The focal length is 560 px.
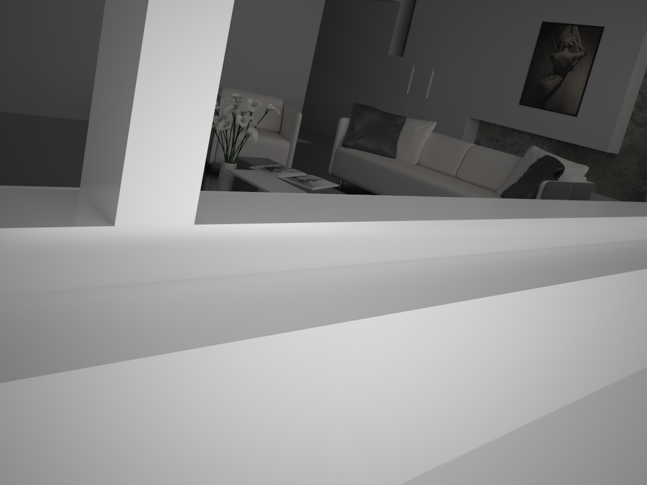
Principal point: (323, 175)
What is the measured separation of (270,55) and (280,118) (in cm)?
189

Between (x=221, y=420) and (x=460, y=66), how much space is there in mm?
6958

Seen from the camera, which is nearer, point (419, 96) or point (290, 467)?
point (290, 467)

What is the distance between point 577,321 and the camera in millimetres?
2083

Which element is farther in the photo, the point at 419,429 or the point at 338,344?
the point at 419,429

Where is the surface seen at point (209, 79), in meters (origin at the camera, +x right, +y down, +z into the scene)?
(-0.11, -0.09, 0.53)

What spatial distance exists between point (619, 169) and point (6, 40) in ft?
21.2

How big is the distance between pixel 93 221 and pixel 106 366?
0.50 meters

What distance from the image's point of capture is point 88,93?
5.93 metres

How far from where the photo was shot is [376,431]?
1.45 meters

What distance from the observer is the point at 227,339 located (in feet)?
1.56

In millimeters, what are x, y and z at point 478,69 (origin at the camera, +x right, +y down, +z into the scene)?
(2020, -1381, 7246)

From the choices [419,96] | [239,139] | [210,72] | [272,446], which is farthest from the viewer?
[419,96]

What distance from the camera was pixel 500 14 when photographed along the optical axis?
703 centimetres

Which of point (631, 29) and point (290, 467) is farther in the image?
point (631, 29)

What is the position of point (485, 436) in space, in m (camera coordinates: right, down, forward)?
(0.54, 0.88, 1.87)

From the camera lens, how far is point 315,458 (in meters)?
1.32

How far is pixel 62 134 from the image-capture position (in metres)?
5.11

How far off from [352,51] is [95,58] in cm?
440

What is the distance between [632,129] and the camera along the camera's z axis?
6.05 m

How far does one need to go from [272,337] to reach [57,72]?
5.45 meters

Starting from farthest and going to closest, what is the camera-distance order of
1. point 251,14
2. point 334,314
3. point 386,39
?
point 386,39 → point 251,14 → point 334,314

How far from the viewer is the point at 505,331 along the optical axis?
5.71 ft
